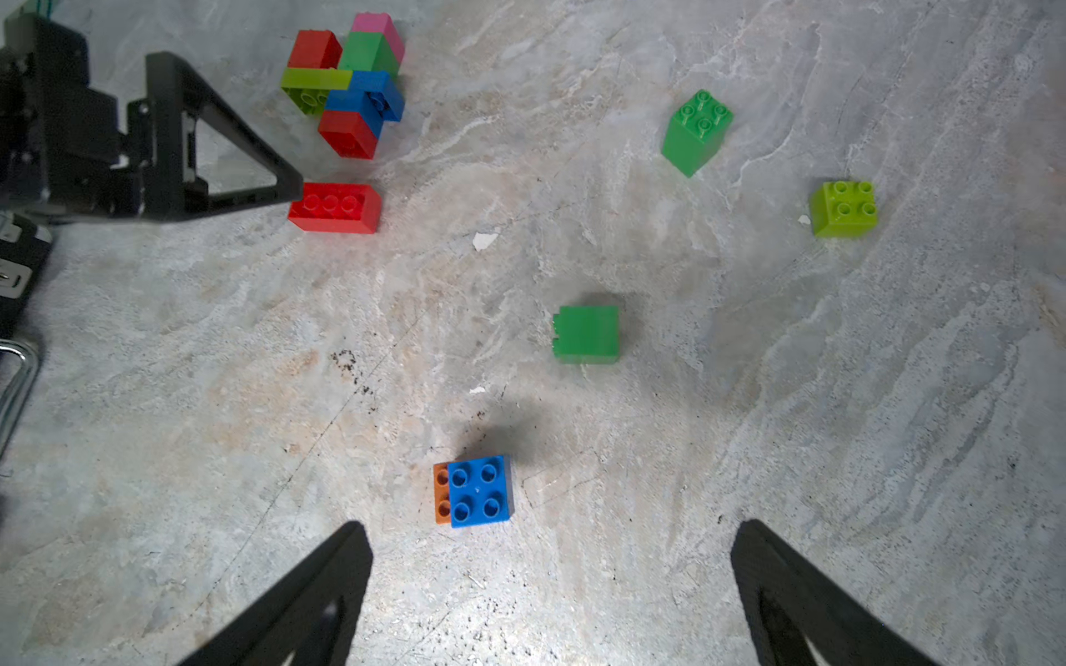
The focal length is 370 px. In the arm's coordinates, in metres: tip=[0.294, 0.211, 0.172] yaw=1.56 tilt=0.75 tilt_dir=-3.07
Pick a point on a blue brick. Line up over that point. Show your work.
Blue brick: pixel (479, 498)
Spot straight below the gripper: (565, 482)
Error right in the picture ≈ -0.045 m
Error up in the picture ≈ -0.003 m
Picture right, in the arm's axes = (cos(yaw), sin(yaw)) = (cos(1.56), sin(1.56)) = (0.011, 1.000)
Picture up, in the arm's axes = (-sin(yaw), cos(yaw)) = (-1.000, 0.011)
Move = error right * picture right + error up * picture up = -0.045 * (0.011, 1.000) + (-0.003) * (-1.000, 0.011) = (0.003, -0.045) m
Goal = tip + move = (0.294, 0.211) + (0.003, -0.045) = (0.297, 0.166) m
Length of the move = sqrt(0.003^2 + (-0.045)^2) = 0.045 m
Already lined up (within 0.02 m)? 0.045 >= 0.02, so no
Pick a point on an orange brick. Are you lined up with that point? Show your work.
Orange brick: pixel (442, 494)
Spot straight below the gripper: (565, 482)
Error right in the picture ≈ -0.072 m
Error up in the picture ≈ -0.004 m
Picture right, in the arm's axes = (cos(yaw), sin(yaw)) = (cos(1.56), sin(1.56)) = (0.011, 1.000)
Picture up, in the arm's axes = (-sin(yaw), cos(yaw)) = (-1.000, 0.011)
Move = error right * picture right + error up * picture up = -0.072 * (0.011, 1.000) + (-0.004) * (-1.000, 0.011) = (0.003, -0.072) m
Goal = tip + move = (0.294, 0.211) + (0.003, -0.072) = (0.297, 0.139) m
Length of the move = sqrt(0.003^2 + (-0.072)^2) = 0.072 m
Lined up (within 0.02 m)? 0.072 >= 0.02, so no
